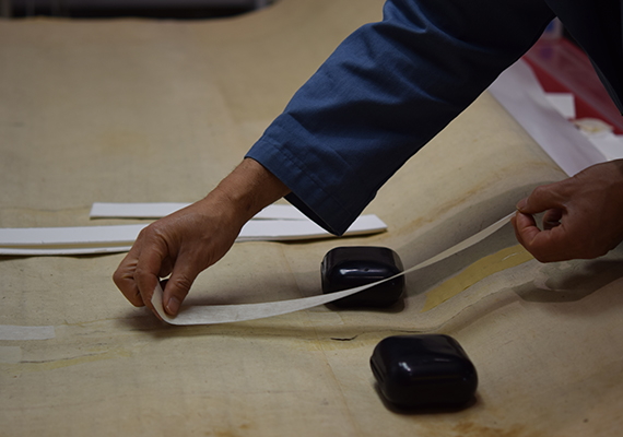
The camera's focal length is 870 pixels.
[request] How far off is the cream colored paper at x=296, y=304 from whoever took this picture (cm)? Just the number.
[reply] 107.0
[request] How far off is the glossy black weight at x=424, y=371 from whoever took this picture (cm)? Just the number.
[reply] 87.7
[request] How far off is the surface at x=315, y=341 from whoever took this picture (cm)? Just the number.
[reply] 102.5
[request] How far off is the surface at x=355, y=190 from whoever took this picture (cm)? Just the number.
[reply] 107.8
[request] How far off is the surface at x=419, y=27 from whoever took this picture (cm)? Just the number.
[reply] 107.7
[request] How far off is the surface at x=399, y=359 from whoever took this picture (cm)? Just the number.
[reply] 89.1
